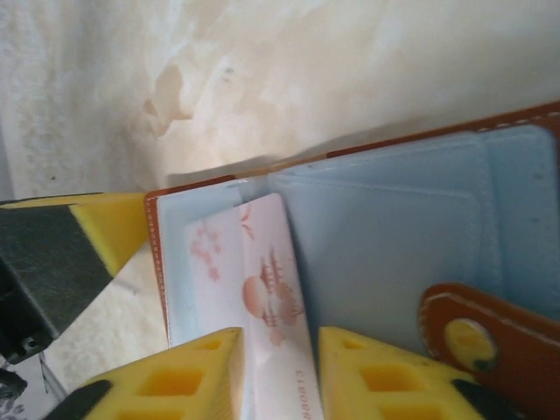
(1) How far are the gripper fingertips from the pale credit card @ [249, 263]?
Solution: 27 mm
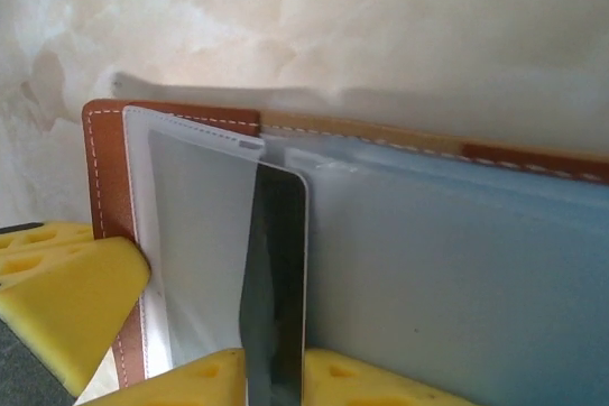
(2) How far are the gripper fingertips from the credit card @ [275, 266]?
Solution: 22 mm
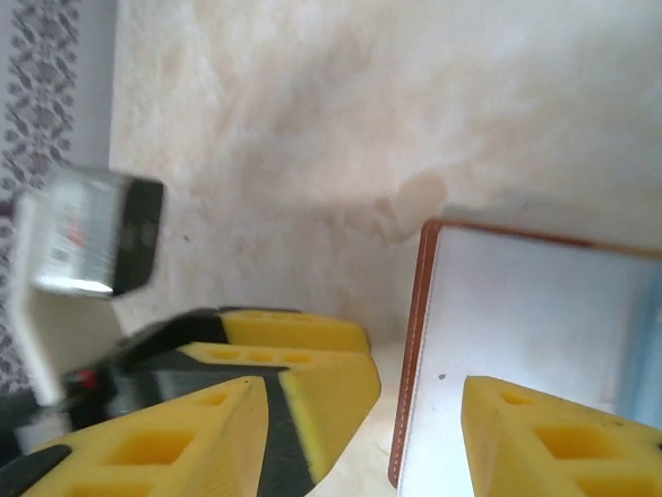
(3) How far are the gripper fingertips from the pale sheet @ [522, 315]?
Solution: 74 mm
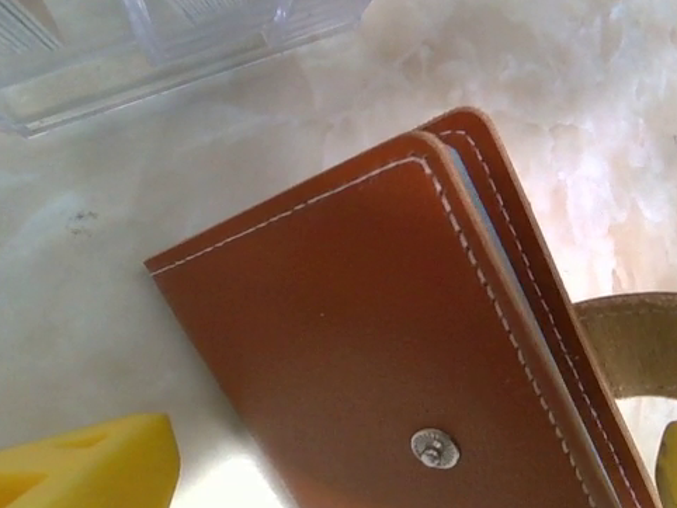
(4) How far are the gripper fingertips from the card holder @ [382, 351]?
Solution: 18 mm
